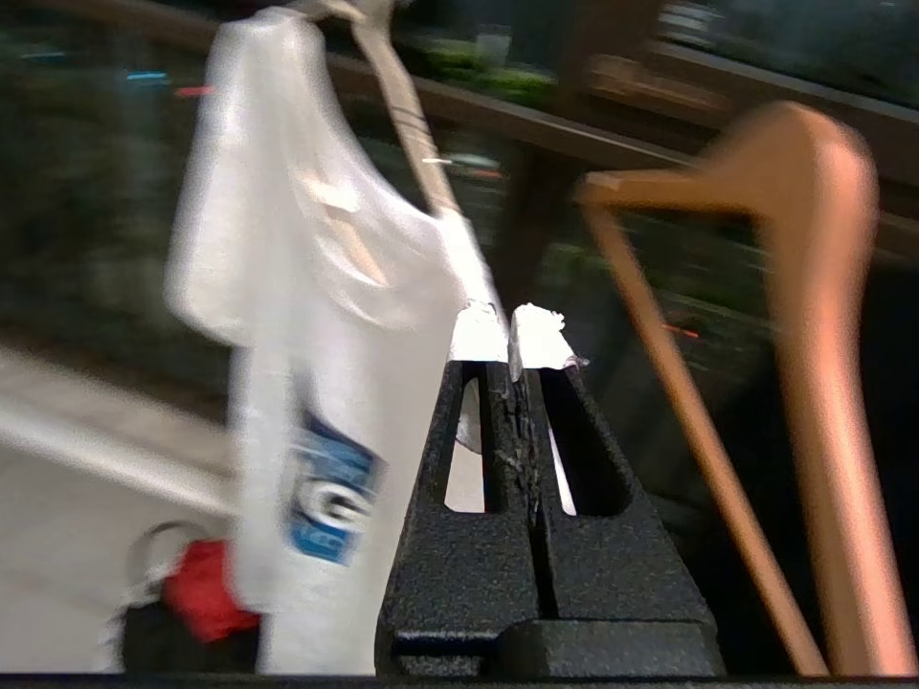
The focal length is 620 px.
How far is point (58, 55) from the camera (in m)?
0.976
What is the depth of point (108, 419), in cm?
140.4
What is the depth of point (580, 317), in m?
0.993
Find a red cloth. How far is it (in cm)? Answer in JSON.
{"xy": [196, 591], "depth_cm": 96.4}
